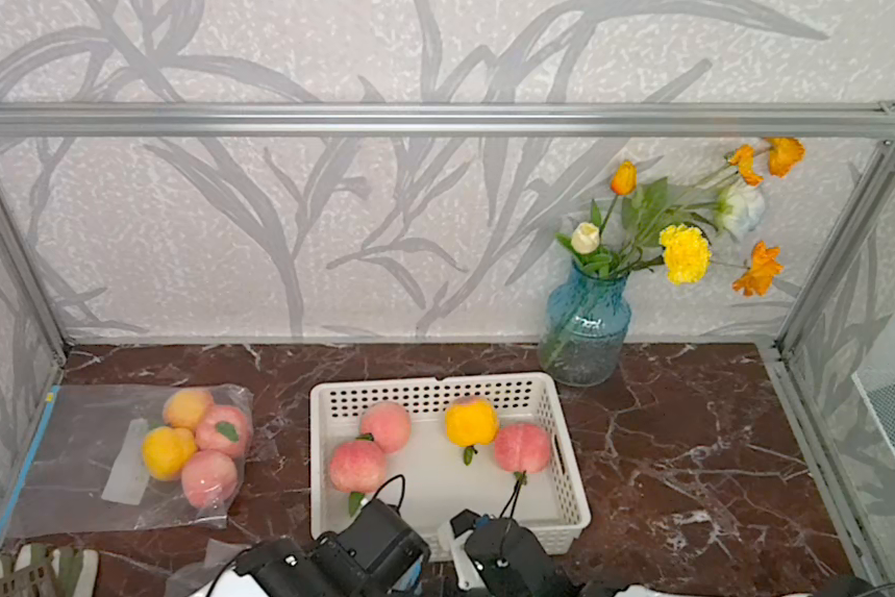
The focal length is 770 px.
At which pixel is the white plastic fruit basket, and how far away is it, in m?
(432, 449), 1.103 m
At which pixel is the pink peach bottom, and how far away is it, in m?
(223, 427), 1.044 m
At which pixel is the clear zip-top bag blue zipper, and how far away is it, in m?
(103, 456), 1.087 m
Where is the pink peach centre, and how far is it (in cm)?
(353, 466), 100.0 cm
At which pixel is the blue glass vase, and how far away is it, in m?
(586, 319), 1.109 m
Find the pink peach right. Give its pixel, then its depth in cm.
(520, 448), 102.9 cm
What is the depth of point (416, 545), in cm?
64.5
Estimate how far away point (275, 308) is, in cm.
123.0
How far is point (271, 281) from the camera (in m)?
1.191
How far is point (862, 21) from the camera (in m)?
0.895
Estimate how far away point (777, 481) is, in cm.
107.2
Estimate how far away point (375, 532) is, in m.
0.634
